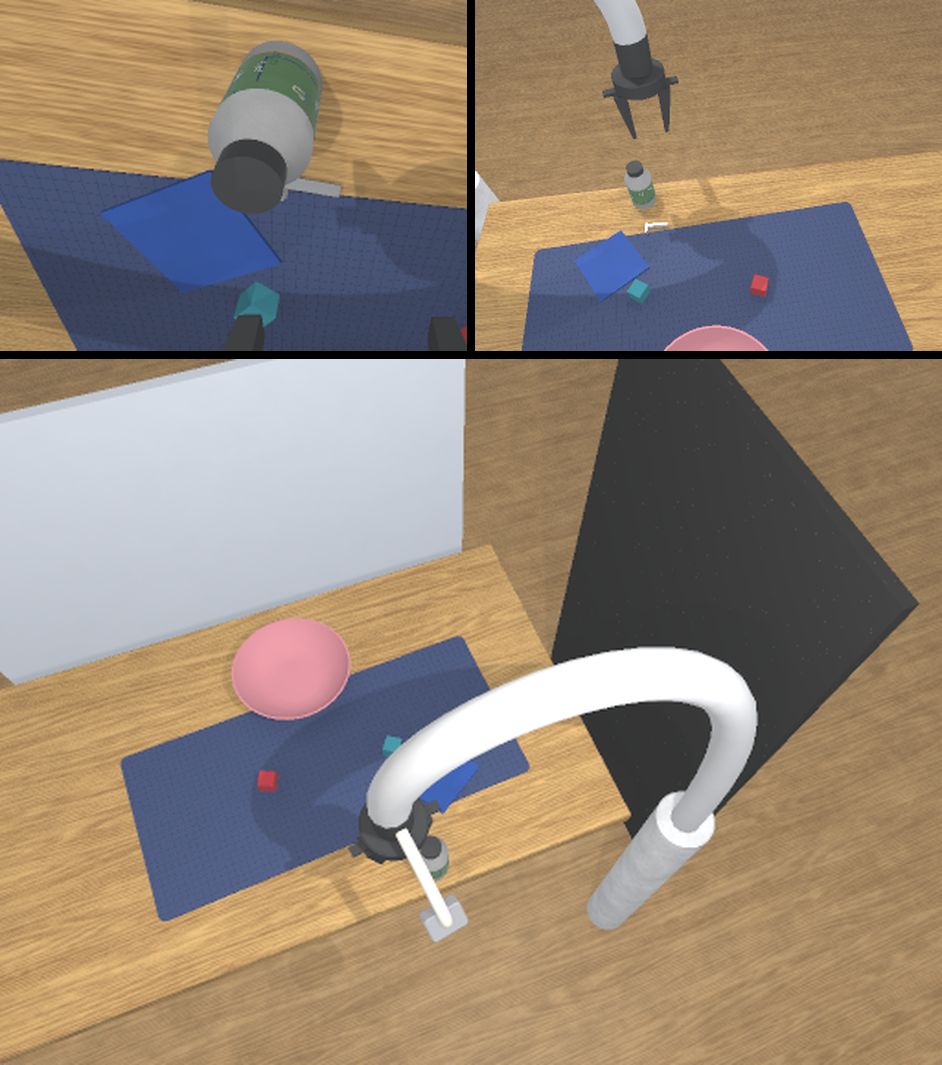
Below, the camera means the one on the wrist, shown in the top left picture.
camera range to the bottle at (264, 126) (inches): 7.5
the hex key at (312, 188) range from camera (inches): 11.5
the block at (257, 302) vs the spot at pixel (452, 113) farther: block at (257, 302)
